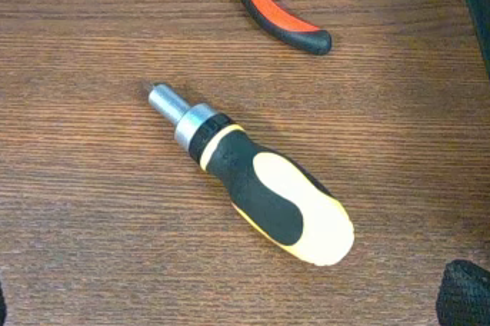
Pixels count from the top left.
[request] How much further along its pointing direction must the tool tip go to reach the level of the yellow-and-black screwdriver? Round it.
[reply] 0.07 metres
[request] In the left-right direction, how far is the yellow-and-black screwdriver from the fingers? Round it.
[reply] 0.02 metres to the right
